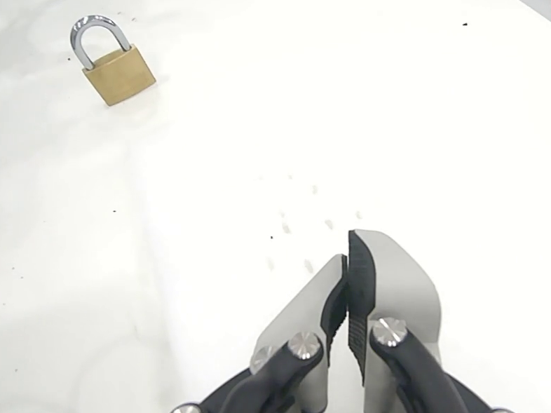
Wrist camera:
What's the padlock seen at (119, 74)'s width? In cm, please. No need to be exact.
4 cm.
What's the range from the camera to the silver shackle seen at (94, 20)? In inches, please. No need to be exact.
9 in.
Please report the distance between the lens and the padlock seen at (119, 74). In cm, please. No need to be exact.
27 cm.
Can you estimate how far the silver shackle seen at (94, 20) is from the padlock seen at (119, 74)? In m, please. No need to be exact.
0.04 m.
